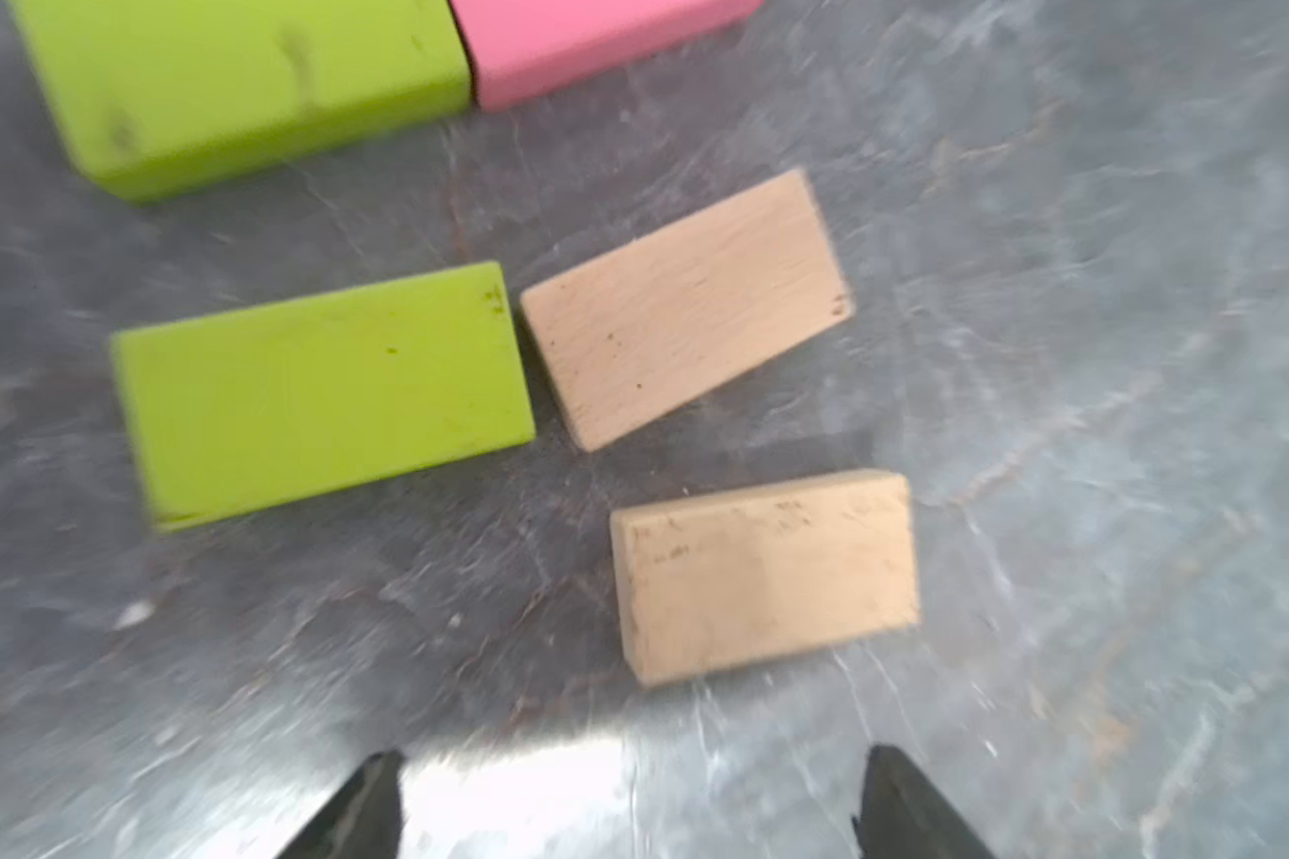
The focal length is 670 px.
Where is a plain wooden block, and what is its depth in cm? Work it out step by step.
Position in the image: (674, 313)
Endpoints: (550, 374), (830, 249)
Size in the image = sqrt((830 - 550)^2 + (374 - 249)^2) = 307 px
Real size: about 5.9 cm
Depth = focal length * real size / size in the image = 670 * 5.9 / 307 = 12.9 cm
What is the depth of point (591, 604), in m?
0.135
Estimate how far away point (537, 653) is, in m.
0.132
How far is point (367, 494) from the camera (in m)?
0.124
